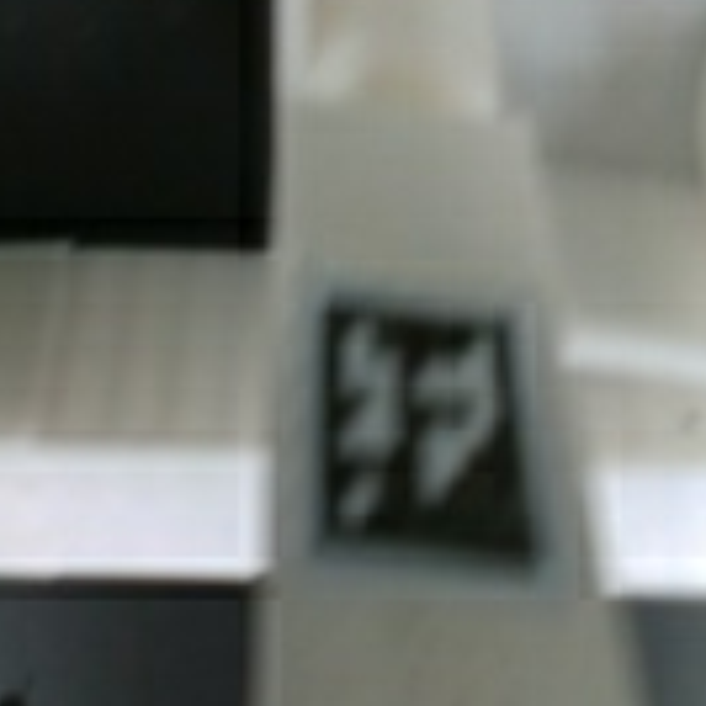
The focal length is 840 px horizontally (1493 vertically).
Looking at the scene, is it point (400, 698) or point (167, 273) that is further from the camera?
point (167, 273)

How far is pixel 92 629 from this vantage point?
8.34 inches

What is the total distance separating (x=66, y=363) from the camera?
0.481 feet

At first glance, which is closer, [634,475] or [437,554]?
[437,554]

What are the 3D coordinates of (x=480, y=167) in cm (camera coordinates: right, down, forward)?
(1.6, -1.3, 10.5)

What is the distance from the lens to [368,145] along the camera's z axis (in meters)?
0.105

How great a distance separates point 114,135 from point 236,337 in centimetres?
3.0

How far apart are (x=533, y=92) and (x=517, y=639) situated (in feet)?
0.266

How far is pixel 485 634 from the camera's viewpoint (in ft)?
0.258

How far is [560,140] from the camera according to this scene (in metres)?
0.151

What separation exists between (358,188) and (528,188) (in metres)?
0.021

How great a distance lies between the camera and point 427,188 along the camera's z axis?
0.102m

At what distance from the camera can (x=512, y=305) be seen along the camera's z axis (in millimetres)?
95

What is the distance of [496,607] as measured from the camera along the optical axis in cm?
8.0

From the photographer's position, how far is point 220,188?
0.156 meters

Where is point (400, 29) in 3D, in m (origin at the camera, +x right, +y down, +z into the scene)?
(0.007, -0.026, 0.120)

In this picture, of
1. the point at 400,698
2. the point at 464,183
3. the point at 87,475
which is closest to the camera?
the point at 400,698

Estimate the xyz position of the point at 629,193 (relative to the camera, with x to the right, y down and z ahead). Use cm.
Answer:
(5.0, -1.6, 15.3)

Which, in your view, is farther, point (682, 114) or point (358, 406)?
point (682, 114)

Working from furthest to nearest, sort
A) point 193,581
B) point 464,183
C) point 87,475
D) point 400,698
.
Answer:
point 193,581 > point 87,475 > point 464,183 > point 400,698

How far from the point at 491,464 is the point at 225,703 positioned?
155 mm

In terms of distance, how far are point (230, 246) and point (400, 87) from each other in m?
0.054

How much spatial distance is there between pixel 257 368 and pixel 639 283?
0.066 meters
